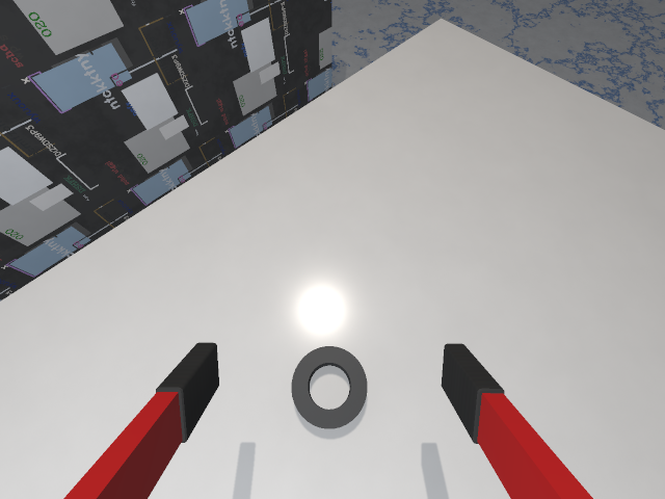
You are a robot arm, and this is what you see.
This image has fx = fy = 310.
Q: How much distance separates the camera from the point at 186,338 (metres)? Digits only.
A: 0.266
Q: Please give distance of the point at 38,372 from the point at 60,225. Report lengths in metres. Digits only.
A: 0.388
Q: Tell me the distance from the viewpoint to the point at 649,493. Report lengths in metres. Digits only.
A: 0.220
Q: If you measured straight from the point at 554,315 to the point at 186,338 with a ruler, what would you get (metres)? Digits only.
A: 0.320
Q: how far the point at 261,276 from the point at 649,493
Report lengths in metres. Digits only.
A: 0.332
